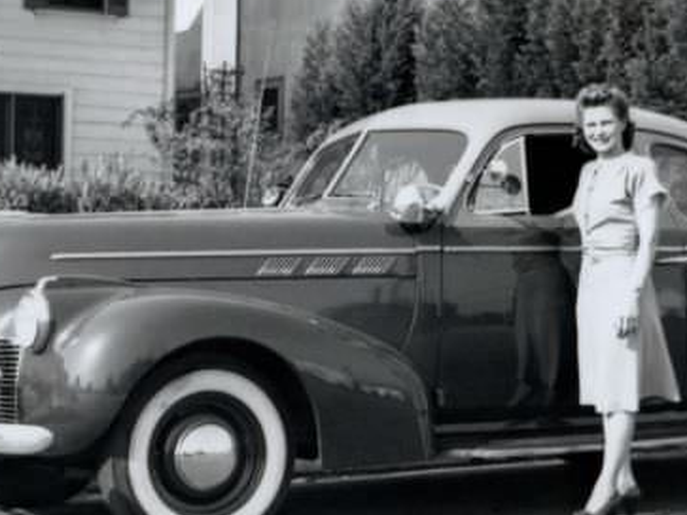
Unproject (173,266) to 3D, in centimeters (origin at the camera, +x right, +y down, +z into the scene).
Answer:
(-71, 4, 677)

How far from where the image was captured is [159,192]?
13.1 metres

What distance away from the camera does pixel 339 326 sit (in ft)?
22.4

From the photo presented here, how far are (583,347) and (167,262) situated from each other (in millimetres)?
1875

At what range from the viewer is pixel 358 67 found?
20.6m

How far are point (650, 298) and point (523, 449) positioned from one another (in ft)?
3.00

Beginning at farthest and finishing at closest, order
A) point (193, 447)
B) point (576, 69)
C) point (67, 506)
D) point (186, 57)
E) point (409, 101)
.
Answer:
1. point (186, 57)
2. point (409, 101)
3. point (576, 69)
4. point (67, 506)
5. point (193, 447)

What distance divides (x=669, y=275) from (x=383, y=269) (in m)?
1.51

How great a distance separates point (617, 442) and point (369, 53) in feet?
46.1

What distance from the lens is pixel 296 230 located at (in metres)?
7.03

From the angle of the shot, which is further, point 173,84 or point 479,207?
point 173,84

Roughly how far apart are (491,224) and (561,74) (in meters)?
9.99

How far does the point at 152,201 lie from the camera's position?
12.6 m

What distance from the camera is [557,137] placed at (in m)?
7.65

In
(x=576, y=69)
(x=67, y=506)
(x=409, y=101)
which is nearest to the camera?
(x=67, y=506)

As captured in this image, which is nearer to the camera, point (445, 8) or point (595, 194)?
point (595, 194)

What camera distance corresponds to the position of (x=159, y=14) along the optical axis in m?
22.2

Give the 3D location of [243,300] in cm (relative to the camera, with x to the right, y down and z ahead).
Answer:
(-41, 17, 664)

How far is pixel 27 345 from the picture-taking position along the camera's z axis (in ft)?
21.0

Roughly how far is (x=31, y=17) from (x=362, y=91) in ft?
14.7

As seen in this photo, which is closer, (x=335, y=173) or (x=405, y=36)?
(x=335, y=173)

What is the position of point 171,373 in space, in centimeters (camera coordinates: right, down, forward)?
(-68, 46, 642)

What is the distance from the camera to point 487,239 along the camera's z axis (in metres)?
7.24
